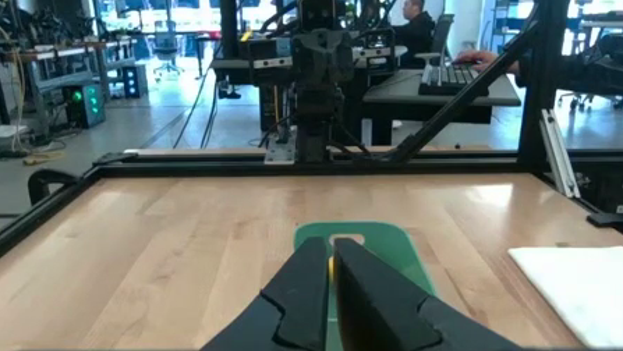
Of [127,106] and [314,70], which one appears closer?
[314,70]

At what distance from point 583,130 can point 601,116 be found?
26.67 inches

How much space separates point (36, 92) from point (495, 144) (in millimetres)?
3898

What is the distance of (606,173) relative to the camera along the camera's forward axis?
0.738 m

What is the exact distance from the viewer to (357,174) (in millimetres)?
743

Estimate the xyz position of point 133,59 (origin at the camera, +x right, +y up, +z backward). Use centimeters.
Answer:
(-180.7, 117.5, -448.4)

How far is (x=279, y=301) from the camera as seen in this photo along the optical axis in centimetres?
7.1

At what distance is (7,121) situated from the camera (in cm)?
401.0

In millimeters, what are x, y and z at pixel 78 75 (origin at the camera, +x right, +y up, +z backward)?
(-2153, 920, -4064)

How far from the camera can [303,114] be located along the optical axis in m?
0.731

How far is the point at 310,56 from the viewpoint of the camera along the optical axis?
1.749 feet

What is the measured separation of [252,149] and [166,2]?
13.806ft

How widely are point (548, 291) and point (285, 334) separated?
1.360ft

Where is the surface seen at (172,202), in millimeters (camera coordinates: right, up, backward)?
(-198, -39, -629)

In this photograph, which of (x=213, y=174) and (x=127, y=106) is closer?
(x=213, y=174)

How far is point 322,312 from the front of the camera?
69 millimetres

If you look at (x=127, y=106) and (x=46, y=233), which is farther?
(x=127, y=106)

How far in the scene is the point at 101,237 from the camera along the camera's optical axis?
20.79 inches

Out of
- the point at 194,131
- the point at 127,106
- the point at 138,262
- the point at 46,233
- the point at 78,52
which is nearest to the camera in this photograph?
the point at 138,262

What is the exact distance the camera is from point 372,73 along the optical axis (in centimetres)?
118.7

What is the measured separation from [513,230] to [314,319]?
0.533 m

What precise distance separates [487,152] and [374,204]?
11.30 inches

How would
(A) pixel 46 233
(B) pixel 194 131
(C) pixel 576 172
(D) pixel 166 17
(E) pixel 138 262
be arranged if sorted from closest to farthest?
(E) pixel 138 262, (A) pixel 46 233, (C) pixel 576 172, (B) pixel 194 131, (D) pixel 166 17
